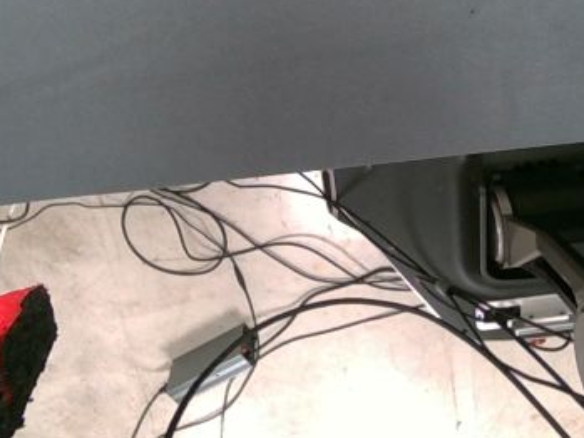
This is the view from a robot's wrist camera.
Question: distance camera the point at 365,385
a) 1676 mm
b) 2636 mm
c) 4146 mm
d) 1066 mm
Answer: a) 1676 mm

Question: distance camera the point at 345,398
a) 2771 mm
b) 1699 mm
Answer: b) 1699 mm

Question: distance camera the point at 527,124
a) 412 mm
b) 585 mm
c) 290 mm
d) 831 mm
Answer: c) 290 mm

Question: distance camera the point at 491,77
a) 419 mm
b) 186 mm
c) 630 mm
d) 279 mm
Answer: d) 279 mm

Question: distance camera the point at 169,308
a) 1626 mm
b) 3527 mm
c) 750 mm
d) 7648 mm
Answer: a) 1626 mm

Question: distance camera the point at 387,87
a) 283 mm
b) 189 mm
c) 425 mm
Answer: a) 283 mm

